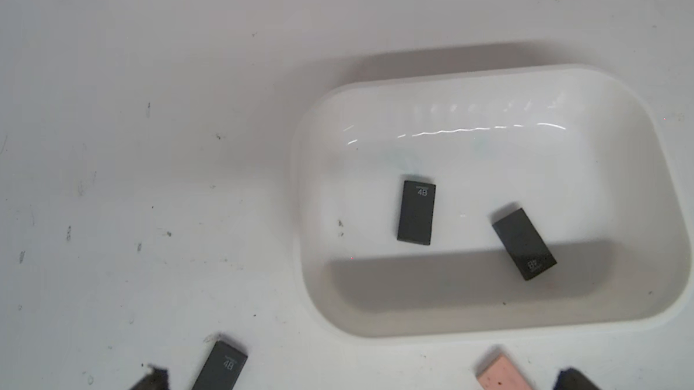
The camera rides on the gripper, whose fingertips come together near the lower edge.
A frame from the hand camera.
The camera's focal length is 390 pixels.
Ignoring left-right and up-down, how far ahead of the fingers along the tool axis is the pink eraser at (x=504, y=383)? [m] ~0.112 meters
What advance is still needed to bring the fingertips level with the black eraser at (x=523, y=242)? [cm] ~17.4 centimeters
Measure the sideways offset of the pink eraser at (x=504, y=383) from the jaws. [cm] 10.0 centimeters right
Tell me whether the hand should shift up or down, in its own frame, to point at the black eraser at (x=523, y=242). Down
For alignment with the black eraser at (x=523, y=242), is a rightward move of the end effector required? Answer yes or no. Yes
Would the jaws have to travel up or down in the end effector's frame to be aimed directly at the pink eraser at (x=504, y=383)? Down
